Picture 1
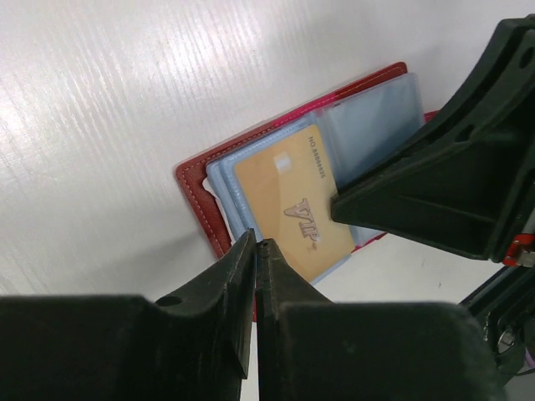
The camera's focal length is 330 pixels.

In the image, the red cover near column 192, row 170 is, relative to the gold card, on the left.
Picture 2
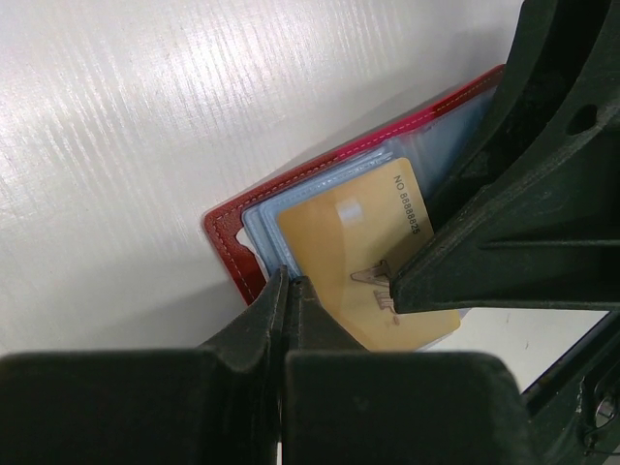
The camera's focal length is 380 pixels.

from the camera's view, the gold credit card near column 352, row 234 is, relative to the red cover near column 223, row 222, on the right.
